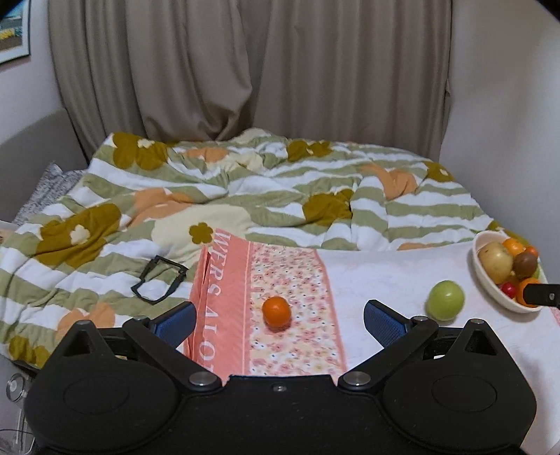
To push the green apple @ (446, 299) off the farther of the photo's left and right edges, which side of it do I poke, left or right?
right
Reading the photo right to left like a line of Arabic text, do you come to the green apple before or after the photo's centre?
before
